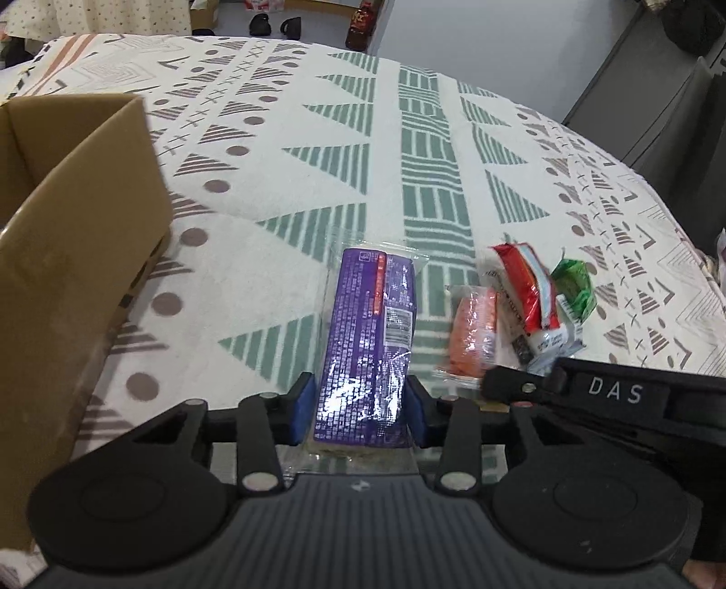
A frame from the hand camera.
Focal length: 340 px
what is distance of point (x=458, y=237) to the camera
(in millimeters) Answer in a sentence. From where the picture was taken, point (x=458, y=237) is about 242 millimeters away.
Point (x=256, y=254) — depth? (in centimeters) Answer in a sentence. From the viewpoint of this photo, point (x=256, y=254) is 19.2 centimeters away.
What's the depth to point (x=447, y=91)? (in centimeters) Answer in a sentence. The z-distance from the camera to point (x=447, y=91) is 37.6 centimeters.
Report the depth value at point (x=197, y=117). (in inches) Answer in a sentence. Seen from the camera, point (x=197, y=117) lies at a depth of 10.0 inches.
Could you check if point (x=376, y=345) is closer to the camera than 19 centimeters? yes
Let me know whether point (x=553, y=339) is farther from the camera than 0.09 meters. yes
